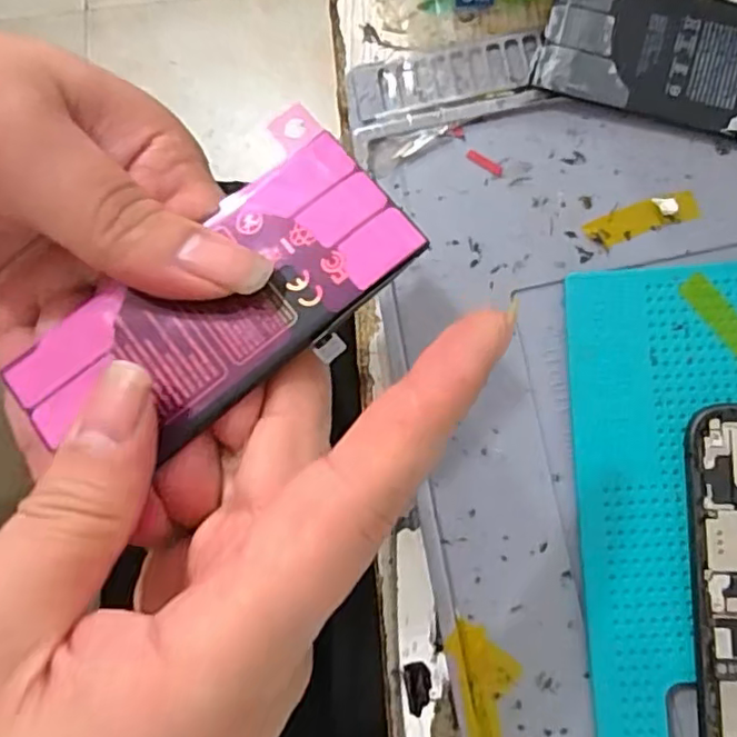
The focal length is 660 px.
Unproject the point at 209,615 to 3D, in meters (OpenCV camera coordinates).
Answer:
(-0.026, 0.042, 0.126)

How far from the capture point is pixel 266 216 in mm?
175

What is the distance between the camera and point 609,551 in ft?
0.636

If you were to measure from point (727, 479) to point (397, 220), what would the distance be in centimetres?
12.3

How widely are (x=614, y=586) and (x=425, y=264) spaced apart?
0.376 feet

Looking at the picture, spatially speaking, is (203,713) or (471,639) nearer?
(203,713)

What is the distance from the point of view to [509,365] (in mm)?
207

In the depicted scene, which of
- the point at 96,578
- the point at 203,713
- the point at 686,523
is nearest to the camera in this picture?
the point at 203,713

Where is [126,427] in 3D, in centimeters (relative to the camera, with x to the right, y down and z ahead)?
(-5.1, 1.2, 15.6)

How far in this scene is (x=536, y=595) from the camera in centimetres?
20.1

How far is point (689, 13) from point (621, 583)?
0.183 metres

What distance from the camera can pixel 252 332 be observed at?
169 millimetres

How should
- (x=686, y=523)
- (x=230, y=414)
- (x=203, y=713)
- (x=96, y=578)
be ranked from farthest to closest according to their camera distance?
(x=686, y=523)
(x=230, y=414)
(x=96, y=578)
(x=203, y=713)

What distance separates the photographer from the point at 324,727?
1.422ft

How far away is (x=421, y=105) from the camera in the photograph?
220mm

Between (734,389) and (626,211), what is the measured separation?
0.066 m

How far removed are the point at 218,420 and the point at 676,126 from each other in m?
0.170

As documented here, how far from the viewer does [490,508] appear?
0.672 feet

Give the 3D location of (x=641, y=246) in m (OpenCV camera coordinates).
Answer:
(0.091, -0.040, 0.204)

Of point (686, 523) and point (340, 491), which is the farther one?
point (686, 523)

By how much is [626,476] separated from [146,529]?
13.1cm

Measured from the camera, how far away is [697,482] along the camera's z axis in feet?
0.613

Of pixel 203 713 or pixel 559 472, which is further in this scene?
pixel 559 472
